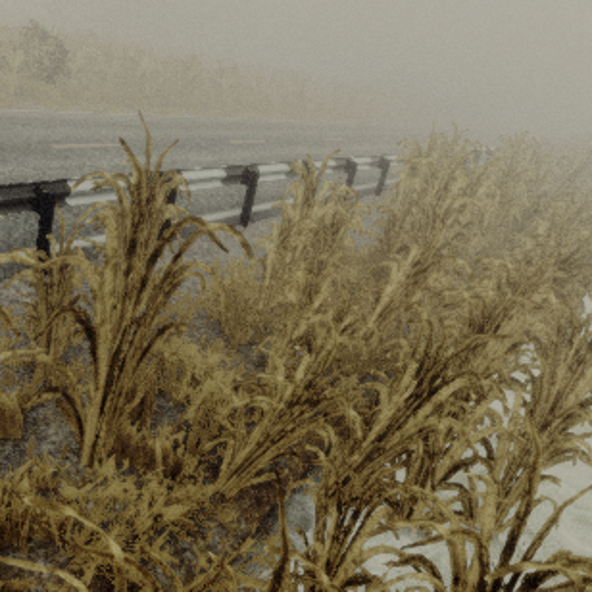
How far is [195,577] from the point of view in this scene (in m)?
3.46

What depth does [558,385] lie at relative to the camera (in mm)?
5525

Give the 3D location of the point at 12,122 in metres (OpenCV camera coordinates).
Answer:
(-5.84, -3.58, 11.94)

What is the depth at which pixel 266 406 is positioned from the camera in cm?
358

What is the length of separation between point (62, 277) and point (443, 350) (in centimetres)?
267

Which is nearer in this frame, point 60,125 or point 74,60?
point 60,125

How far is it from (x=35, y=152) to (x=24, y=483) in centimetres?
805

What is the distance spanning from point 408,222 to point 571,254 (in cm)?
214

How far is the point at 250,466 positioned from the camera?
13.1ft

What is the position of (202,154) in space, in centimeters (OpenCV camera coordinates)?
(-210, -313, 1324)

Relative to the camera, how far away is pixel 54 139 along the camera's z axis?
1119 cm

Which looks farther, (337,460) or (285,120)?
(285,120)

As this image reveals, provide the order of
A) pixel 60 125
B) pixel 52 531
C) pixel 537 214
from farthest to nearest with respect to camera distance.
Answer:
pixel 60 125, pixel 537 214, pixel 52 531

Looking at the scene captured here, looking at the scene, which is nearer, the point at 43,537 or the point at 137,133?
the point at 43,537

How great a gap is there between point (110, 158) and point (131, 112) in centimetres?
863

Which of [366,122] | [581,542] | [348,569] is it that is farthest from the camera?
[366,122]

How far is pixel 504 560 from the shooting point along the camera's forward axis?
2691 millimetres

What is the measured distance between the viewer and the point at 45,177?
8.74 metres

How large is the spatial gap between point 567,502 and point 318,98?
3461 centimetres

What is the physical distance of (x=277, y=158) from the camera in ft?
49.6
